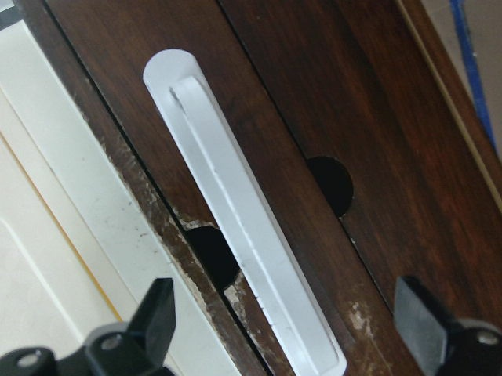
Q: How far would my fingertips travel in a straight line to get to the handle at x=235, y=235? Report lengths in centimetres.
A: 3.8 cm in a straight line.
